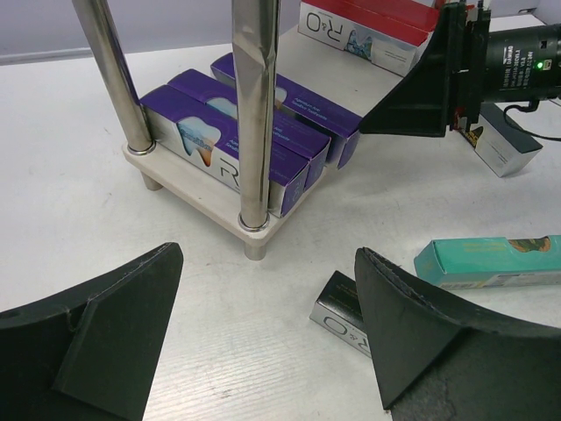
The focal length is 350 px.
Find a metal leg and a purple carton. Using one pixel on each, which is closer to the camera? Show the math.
Metal leg: pixel (98, 17), depth ≈ 25.3 cm
Purple carton: pixel (191, 129), depth ≈ 33.0 cm
Depths: 25.3 < 33.0
Closer to the camera: metal leg
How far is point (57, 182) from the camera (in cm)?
42.2
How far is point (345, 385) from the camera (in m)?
0.314
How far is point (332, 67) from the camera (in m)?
0.486
